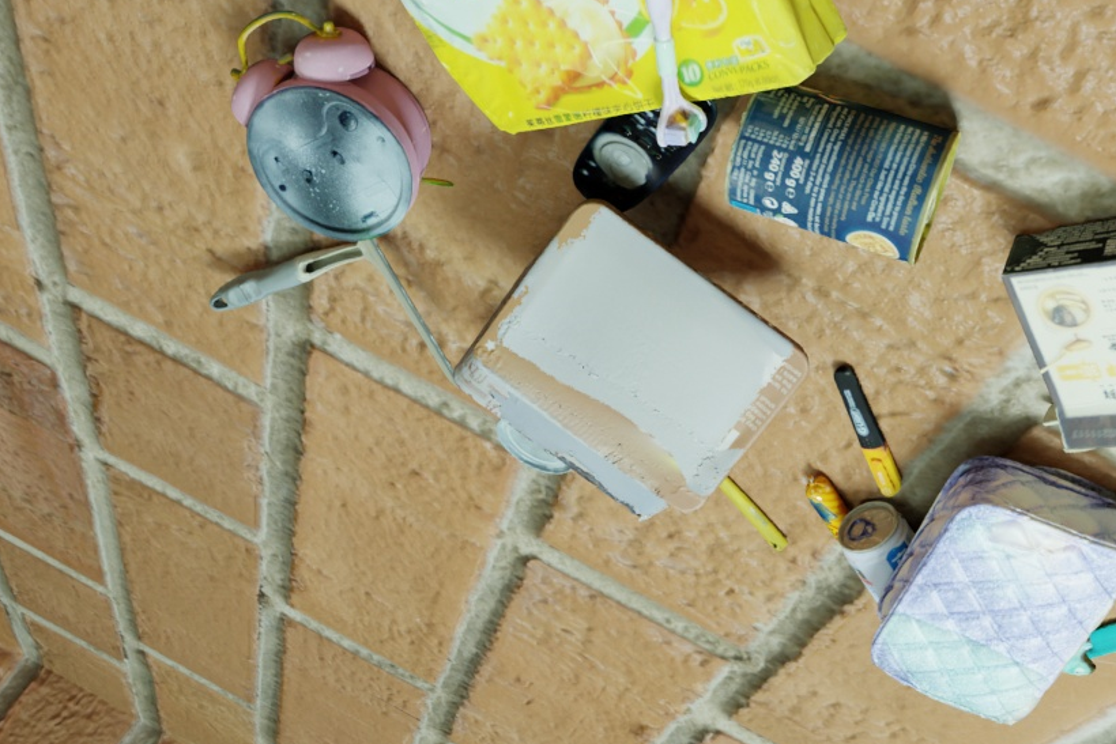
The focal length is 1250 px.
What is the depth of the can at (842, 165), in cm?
67.9
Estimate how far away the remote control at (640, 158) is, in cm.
75.8
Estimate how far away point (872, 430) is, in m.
0.872
